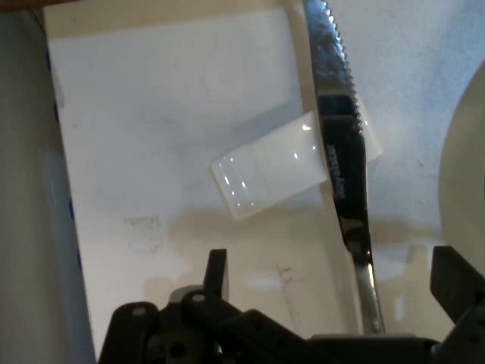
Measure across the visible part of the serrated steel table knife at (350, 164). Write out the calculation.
True size: about 1.6 cm
Opposite edges: (328, 169), (365, 162)
Size in pixels = sqrt((365 - 328)^2 + (169 - 162)^2) = 38 px
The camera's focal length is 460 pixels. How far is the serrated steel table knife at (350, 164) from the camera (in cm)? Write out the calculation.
Distance = focal length * true size / size in pixels = 460 * 1.6 / 38 = 19.4 cm
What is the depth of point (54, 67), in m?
0.237
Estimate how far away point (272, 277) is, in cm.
22.5
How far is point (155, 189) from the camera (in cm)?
23.2
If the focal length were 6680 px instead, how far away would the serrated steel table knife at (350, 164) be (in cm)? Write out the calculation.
Distance = focal length * true size / size in pixels = 6680 * 1.6 / 38 = 281.3 cm
